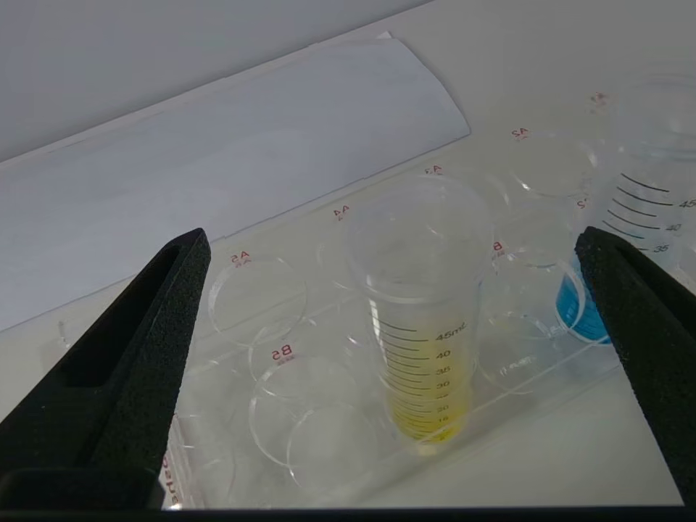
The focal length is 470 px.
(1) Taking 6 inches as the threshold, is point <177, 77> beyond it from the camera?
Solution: yes
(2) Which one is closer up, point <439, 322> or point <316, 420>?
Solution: point <439, 322>
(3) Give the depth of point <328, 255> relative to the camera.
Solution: 9 inches
